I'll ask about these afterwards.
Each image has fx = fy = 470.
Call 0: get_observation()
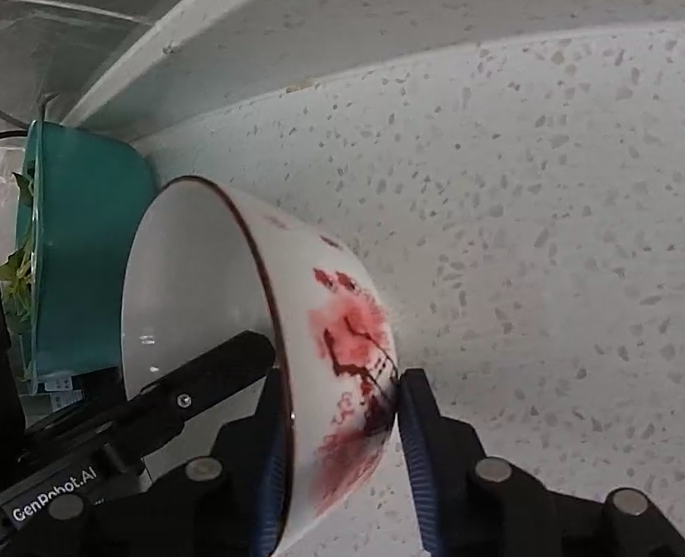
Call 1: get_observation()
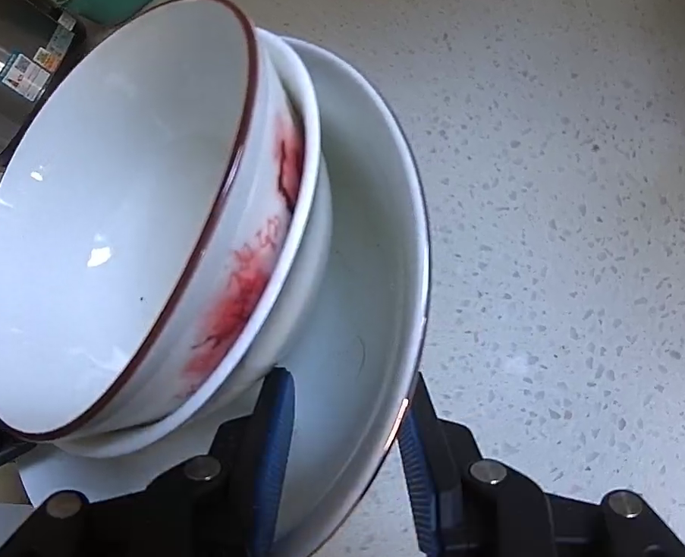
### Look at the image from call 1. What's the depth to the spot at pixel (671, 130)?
Approximately 16.5 centimetres.

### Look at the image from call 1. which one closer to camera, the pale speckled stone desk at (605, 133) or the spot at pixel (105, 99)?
The spot at pixel (105, 99) is nearer the lens.

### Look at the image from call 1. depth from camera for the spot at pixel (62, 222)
15.3 centimetres.

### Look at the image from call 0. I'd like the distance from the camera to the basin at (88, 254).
That's 24.4 centimetres.

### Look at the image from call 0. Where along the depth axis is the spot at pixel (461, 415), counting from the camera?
It's 13.7 centimetres away.

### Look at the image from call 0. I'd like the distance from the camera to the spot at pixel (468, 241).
Looks like 13.4 centimetres.

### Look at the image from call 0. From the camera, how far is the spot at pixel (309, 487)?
It's 9.6 centimetres away.

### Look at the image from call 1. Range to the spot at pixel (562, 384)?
I'd estimate 16.2 centimetres.

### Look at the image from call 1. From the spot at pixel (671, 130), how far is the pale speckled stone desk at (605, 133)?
Approximately 3.3 centimetres.

